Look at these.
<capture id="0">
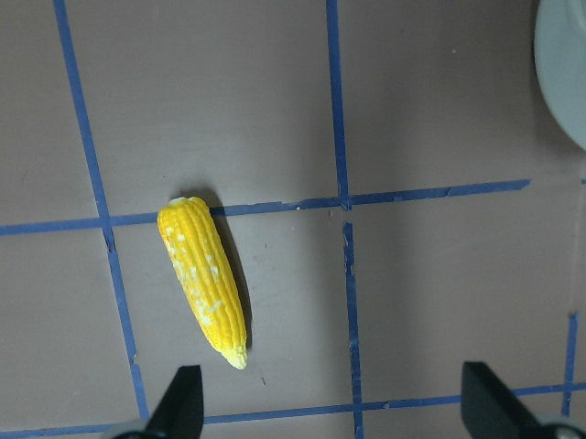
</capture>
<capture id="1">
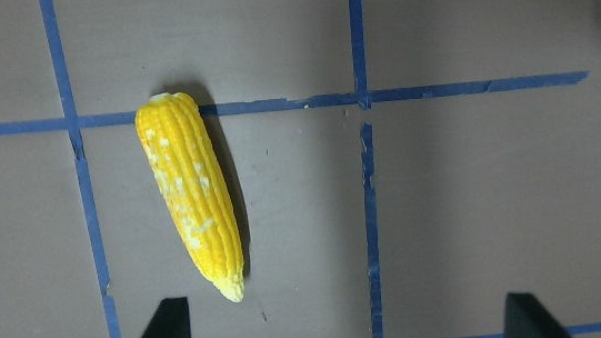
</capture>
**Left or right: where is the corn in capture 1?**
Left.

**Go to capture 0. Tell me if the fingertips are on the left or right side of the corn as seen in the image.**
Right.

